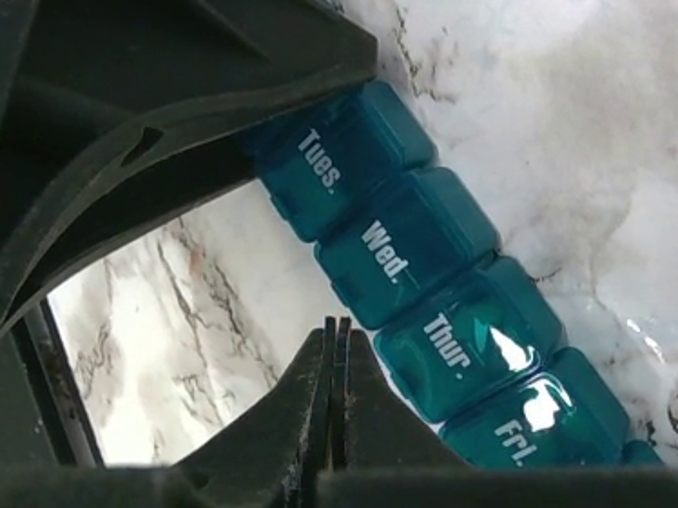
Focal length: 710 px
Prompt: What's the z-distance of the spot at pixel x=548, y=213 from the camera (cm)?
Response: Around 17.8cm.

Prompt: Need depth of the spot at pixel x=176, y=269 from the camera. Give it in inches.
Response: Around 10.1in.

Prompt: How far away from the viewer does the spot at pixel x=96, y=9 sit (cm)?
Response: Around 12.8cm.

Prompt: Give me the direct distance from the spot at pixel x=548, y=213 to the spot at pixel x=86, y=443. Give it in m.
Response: Around 0.234m.

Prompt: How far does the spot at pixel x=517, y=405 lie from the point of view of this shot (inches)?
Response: Around 6.6in.

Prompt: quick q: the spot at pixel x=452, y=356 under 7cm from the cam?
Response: No.

